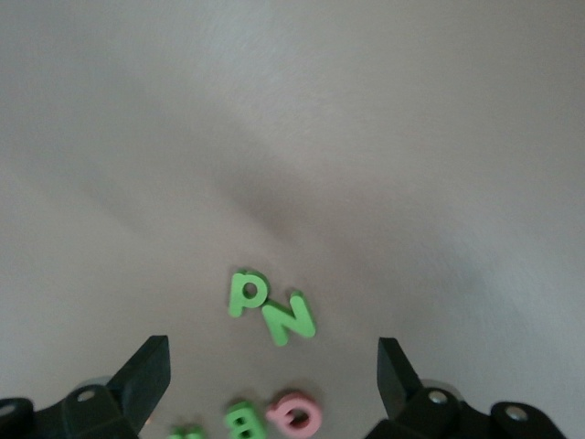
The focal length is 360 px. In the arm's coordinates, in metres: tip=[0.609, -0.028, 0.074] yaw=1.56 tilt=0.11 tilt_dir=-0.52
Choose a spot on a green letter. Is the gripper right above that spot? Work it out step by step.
Green letter: pixel (279, 319)
Going straight down, the gripper lands at: (286, 291)
Gap right in the image ≈ -0.006 m
Gap up in the image ≈ -0.018 m
Image right, in the arm's axes = (cos(yaw), sin(yaw)) = (cos(1.56), sin(1.56)) = (0.011, 1.000)
Image up, in the arm's axes = (-sin(yaw), cos(yaw)) = (-1.000, 0.011)
Move = gap right · image right + gap up · image up = -0.006 · (0.011, 1.000) + (-0.018) · (-1.000, 0.011) = (0.018, -0.006) m
New position = tip + move = (0.609, -0.028) + (0.018, -0.006) = (0.627, -0.034) m
Length of the move = √(0.018² + (-0.006)²) = 0.019 m
Lined up (within 0.02 m)? 0.019 < 0.02, so yes
